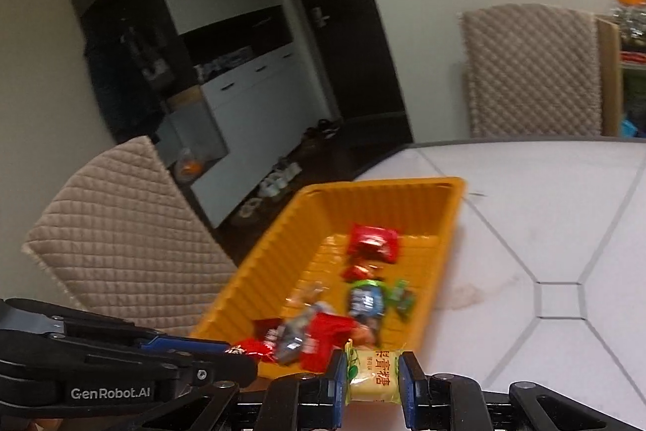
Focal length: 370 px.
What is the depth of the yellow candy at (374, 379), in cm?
14.5
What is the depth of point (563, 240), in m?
0.38
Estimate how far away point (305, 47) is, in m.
2.73
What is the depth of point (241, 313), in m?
0.36
